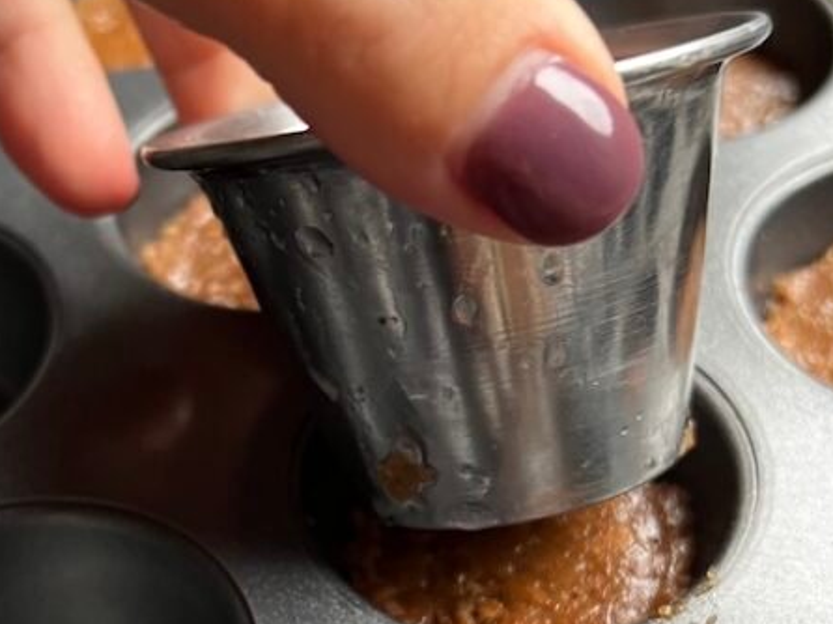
Operator: How much is the width of the metal tamper cup at (488,312)? Answer in centimetres.
Robot: The metal tamper cup at (488,312): about 5.1 cm.
Operator: How far does the camera sit from the metal tamper cup at (488,312)? Answer in centimetres.
Robot: The depth is 21.9 cm.
Operator: What distance separates the flared rim of metal cup at (624,45) from the camera? Answer in centimetres.
Robot: It's roughly 22.3 cm from the lens.
Operator: Check the length of the flared rim of metal cup at (624,45). Answer in centimetres.
Robot: My estimate is 6.1 cm.
